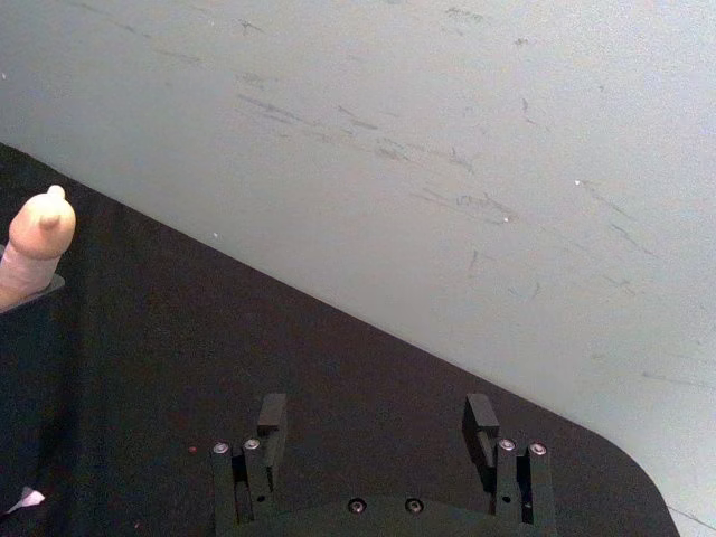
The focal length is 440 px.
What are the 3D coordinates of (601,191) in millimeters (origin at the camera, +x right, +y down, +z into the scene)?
(200, -63, 356)

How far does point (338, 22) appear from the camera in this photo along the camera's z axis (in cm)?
36.8

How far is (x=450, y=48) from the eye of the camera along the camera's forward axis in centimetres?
35.1

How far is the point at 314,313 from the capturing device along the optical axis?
42.8cm

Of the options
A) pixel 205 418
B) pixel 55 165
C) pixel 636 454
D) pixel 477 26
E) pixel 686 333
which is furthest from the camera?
pixel 55 165

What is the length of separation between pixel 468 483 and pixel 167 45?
0.47 meters

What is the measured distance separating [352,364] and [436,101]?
9.27 inches

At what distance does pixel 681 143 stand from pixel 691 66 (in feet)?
0.17

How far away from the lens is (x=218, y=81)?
0.41 meters

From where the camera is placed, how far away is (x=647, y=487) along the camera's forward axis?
375 mm

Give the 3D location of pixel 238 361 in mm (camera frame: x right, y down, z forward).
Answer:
(-92, 74, 348)

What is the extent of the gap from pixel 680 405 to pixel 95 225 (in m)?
0.58

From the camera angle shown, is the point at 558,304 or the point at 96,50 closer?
the point at 558,304

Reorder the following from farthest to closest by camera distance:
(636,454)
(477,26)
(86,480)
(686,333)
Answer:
(636,454), (686,333), (477,26), (86,480)

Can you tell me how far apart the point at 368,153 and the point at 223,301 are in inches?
7.39

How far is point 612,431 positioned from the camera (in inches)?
16.84

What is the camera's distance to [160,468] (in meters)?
0.26

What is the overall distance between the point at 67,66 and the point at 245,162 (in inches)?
8.56

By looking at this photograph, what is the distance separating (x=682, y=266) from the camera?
1.176 ft

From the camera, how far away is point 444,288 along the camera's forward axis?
42.4cm

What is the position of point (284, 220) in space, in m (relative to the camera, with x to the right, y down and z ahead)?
(-0.072, -0.048, 0.447)

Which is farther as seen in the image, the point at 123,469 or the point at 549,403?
the point at 549,403

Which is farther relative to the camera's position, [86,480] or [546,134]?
[546,134]
